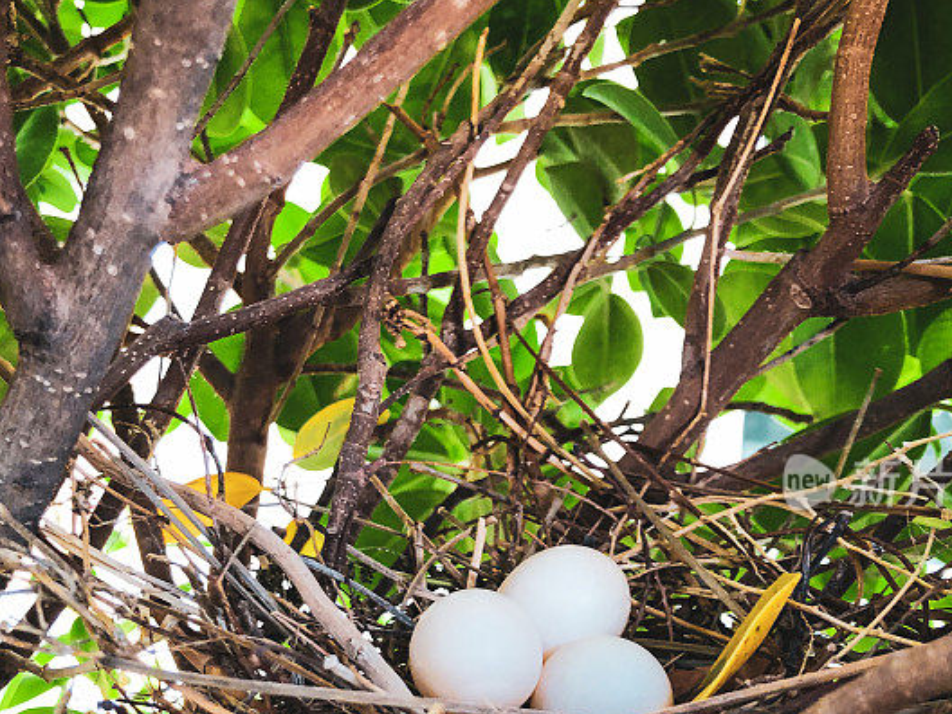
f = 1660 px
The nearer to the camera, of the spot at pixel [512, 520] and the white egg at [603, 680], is the white egg at [603, 680].
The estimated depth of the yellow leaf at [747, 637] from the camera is 35.2 cm.
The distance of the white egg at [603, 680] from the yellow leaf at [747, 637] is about 3.5 cm.
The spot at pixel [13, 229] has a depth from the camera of 33.6 cm.
